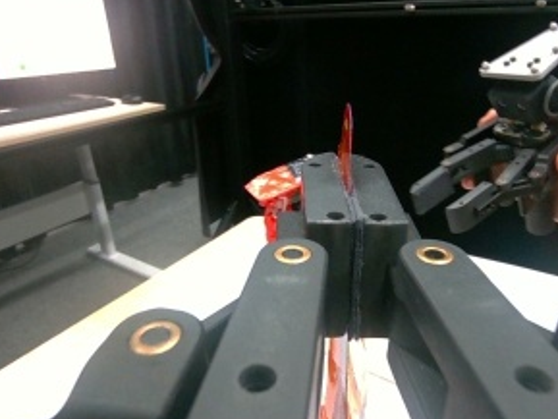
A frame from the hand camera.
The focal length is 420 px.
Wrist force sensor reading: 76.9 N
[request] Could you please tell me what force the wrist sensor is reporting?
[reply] The wrist force sensor is reporting 76.9 N.
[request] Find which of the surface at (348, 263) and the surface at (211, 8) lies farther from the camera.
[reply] surface at (211, 8)
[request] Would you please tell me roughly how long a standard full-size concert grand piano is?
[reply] A concert grand piano is usually about 2.7 metres (9 feet) long.
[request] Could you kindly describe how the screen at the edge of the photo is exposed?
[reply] Overexposed, almost entirely white
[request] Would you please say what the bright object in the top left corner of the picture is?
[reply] A computer monitor
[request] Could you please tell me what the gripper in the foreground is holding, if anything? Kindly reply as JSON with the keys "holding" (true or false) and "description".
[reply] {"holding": true, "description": "a thin, shiny red piece of packaging pinched between the jaws"}
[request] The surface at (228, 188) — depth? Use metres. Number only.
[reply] 1.79
